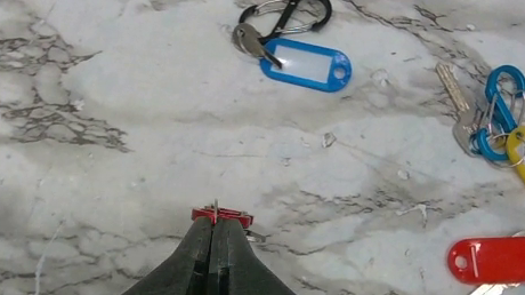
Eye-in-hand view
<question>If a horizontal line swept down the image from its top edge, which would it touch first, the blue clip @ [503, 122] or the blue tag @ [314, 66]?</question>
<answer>the blue tag</answer>
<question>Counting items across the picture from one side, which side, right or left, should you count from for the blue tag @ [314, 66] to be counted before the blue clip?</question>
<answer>left</answer>
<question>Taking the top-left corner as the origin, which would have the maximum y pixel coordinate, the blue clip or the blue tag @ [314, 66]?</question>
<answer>the blue clip</answer>
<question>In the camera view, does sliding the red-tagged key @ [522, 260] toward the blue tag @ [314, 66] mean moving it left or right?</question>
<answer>left</answer>
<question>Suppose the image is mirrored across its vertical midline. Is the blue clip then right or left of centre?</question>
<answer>left</answer>
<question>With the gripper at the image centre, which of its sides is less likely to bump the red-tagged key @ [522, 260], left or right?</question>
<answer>left</answer>
